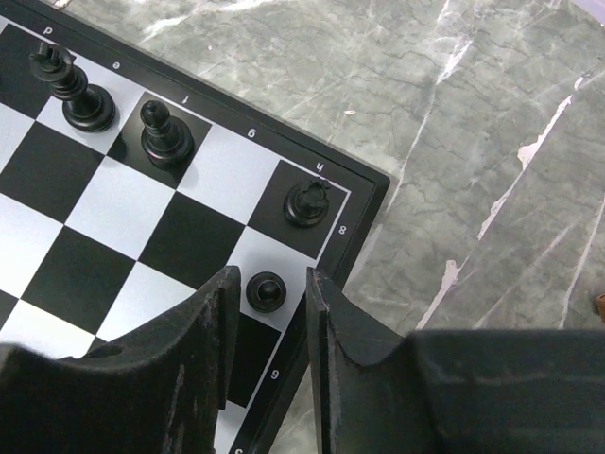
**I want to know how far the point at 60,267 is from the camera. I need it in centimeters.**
About 15.3 cm.

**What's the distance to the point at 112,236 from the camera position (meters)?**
About 0.158 m.

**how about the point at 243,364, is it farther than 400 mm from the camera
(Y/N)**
N.

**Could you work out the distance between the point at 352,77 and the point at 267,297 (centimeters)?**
About 11.5 cm.

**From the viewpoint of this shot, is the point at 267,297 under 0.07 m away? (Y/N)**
N.

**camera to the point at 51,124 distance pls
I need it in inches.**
About 6.3 in.

